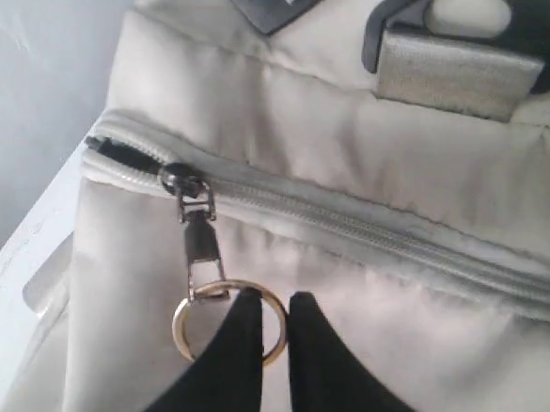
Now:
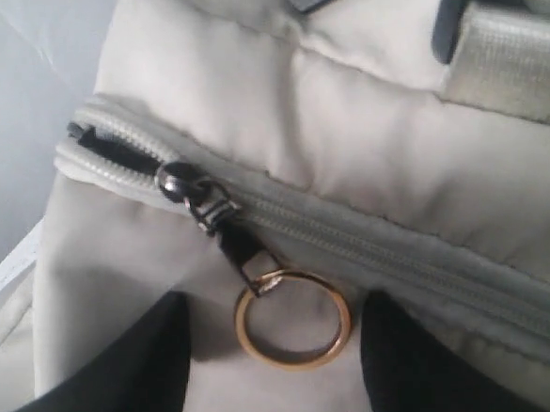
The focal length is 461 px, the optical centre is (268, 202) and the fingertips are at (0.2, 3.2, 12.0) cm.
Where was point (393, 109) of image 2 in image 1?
[341, 106]
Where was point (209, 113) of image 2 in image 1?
[198, 118]
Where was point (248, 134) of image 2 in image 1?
[230, 133]
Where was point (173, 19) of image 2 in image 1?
[166, 46]
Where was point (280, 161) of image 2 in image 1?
[257, 152]
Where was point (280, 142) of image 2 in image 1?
[256, 138]
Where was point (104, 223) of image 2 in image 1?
[119, 215]
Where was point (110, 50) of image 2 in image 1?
[115, 72]
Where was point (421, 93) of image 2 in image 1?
[361, 93]
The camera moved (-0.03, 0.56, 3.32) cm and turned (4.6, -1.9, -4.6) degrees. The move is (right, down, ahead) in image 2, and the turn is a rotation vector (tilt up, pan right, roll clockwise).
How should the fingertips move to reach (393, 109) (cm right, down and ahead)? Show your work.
Same point in image 1: (341, 106)
Lens distortion: small
Without the rotation = (341, 106) rotated by (-4.6, 1.9, 4.6) degrees = (362, 150)
Shift in y = 150 - 109 = 41 px
Pixels from centre = 150 - 202 = -52 px
Depth = (focal length · move down - pixels from centre · move ahead) / shift = (461 · 0.56 - (-52) · 3.32) / 41 = (258.16 - (-172.64)) / 41 = 430.8 / 41 = 10.5 cm
Right of the camera = (x - centre x) · depth / focal length = (393 - 268) · 10.5 / 461 = 2.8 cm
Down from the camera = (y - centre y) · depth / focal length = (109 - 202) · 10.5 / 461 = -2.1 cm
From the fingertips = (right, down, depth) - fingertips = (2.8, -2.1, 10.5) - (0.2, 3.2, 12.0) = (2.6, -5.3, -1.5) cm
Between the fingers? no
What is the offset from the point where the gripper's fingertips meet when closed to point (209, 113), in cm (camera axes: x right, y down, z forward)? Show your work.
Same point in image 1: (198, 118)
Lens distortion: small
Without the rotation = (198, 118) rotated by (-4.6, 1.9, 4.6) degrees = (220, 151)
Shift in y = 151 - 113 = 38 px
Pixels from centre = 151 - 202 = -51 px
Depth = (focal length · move down - pixels from centre · move ahead) / shift = (461 · 0.56 - (-51) · 3.32) / 38 = (258.16 - (-169.32)) / 38 = 427.48 / 38 = 11.2 cm
Right of the camera = (x - centre x) · depth / focal length = (209 - 268) · 11.2 / 461 = -1.4 cm
Down from the camera = (y - centre y) · depth / focal length = (113 - 202) · 11.2 / 461 = -2.2 cm
From the fingertips = (right, down, depth) - fingertips = (-1.4, -2.2, 11.2) - (0.2, 3.2, 12.0) = (-1.6, -5.4, -0.8) cm
Between the fingers? no
